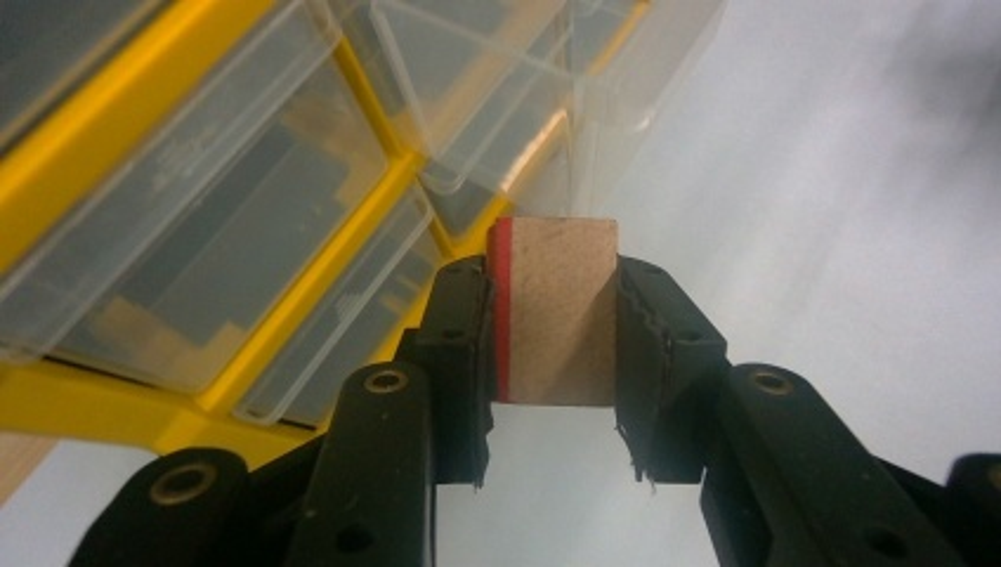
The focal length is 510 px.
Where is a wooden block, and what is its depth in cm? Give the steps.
Pixel: (553, 253)
Endpoints: (550, 405), (554, 220)
Span in pixels = √((554 - 550)² + (405 - 220)²) = 185 px
Actual span ≈ 3.2 cm
Distance = focal length × actual span / span in pixels = 510 × 3.2 / 185 = 8.8 cm
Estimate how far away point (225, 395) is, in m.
0.181
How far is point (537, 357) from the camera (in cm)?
9.0
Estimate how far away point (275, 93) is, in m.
0.139
